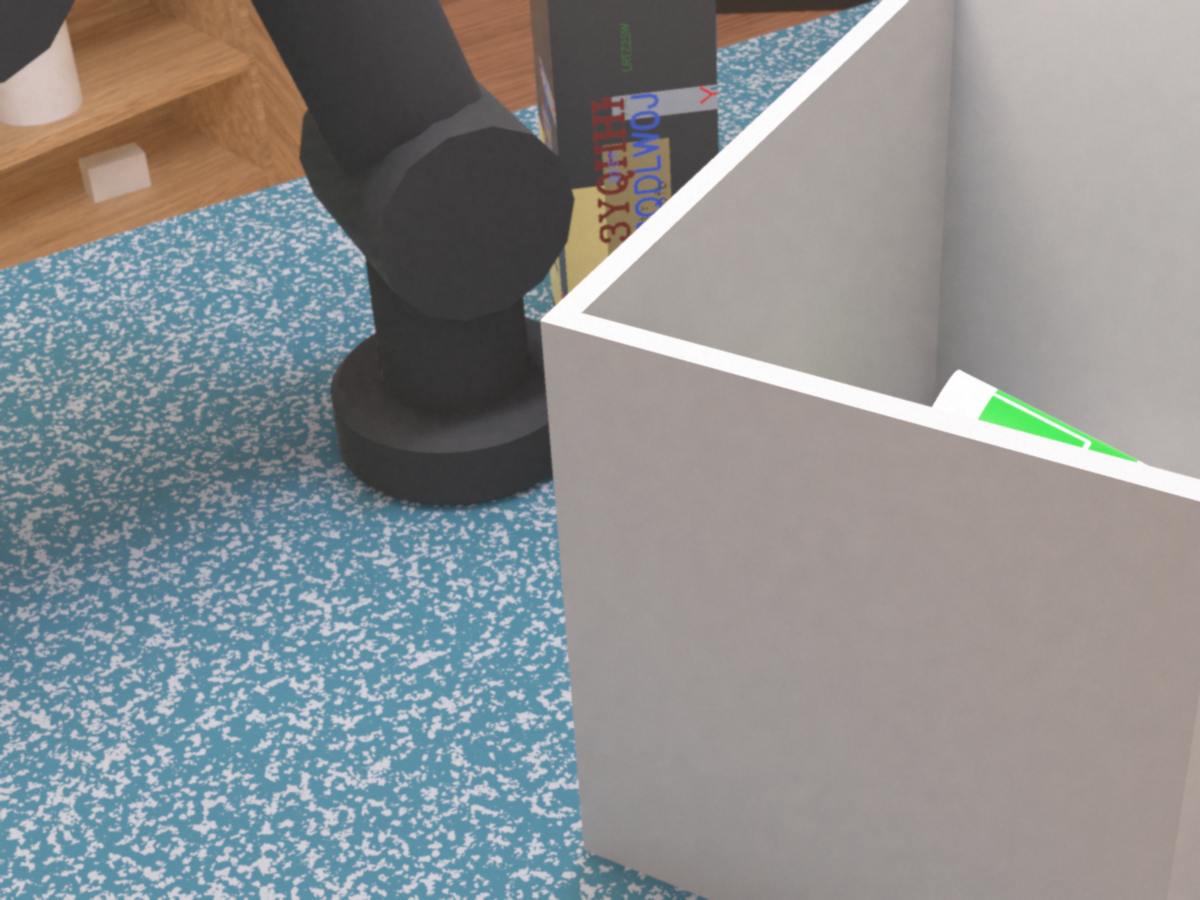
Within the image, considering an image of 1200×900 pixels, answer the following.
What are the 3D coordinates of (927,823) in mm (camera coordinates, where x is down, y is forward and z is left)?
(113, 632, -99)

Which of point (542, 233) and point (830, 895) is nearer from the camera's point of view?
point (830, 895)

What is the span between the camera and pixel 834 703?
62.4 cm

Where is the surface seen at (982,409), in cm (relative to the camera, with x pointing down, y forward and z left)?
(-1.4, 70.9, -13.0)

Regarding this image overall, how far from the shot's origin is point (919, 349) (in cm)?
88.2

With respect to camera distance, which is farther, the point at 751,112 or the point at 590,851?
the point at 751,112

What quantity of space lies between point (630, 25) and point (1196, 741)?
417mm

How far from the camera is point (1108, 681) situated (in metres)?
0.56

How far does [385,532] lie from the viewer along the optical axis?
882 millimetres

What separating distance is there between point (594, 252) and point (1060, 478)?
41.5 cm

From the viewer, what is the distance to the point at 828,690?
62.3 cm

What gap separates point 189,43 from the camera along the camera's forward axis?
7.163 feet

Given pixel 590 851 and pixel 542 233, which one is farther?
pixel 542 233

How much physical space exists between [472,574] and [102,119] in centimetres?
134.0

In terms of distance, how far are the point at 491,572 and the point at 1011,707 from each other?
31.4cm

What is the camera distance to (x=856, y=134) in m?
0.76

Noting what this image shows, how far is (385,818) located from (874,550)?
24.8cm

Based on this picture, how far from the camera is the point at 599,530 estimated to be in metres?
0.64

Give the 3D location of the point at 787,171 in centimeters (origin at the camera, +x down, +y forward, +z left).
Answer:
(-9.5, 70.8, -6.4)

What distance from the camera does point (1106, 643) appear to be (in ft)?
1.83

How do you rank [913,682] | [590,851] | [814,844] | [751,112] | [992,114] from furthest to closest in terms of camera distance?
[751,112] → [992,114] → [590,851] → [814,844] → [913,682]

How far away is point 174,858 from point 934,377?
0.39 metres

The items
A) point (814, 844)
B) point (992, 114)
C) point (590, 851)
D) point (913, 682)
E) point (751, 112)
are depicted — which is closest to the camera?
point (913, 682)
